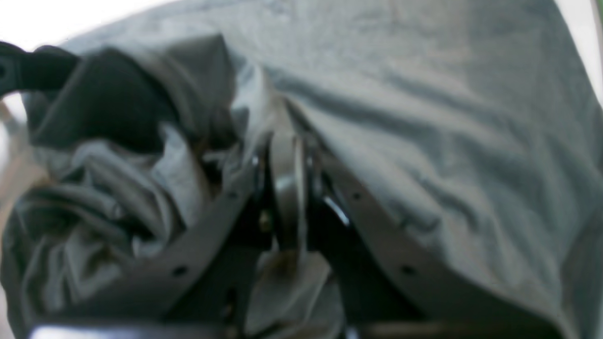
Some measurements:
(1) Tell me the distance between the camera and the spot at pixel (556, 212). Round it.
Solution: 17 centimeters
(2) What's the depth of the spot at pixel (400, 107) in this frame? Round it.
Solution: 20 centimeters
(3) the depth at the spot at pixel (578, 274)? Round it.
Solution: 16 centimeters
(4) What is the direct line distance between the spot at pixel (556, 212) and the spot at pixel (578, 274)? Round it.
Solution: 4 centimeters
